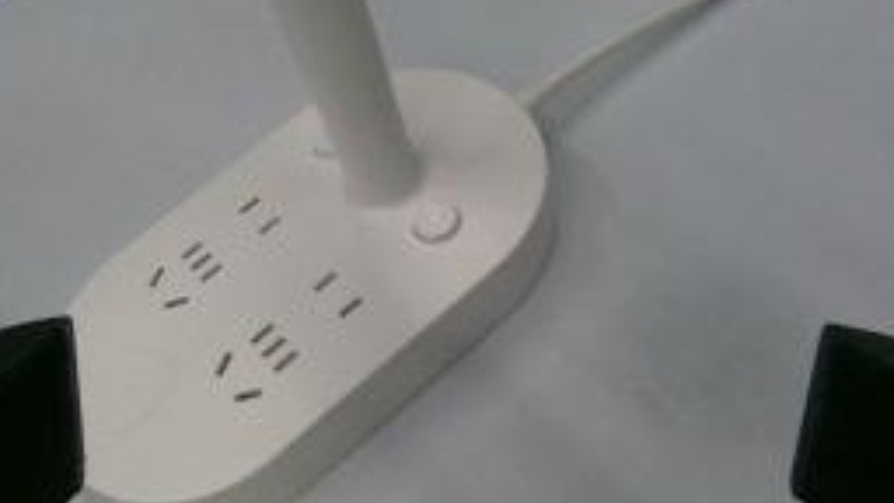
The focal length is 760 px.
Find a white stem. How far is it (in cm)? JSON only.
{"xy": [319, 26], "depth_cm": 18.1}
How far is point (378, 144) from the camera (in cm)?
21.9
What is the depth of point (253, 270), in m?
0.24
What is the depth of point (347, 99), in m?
0.20
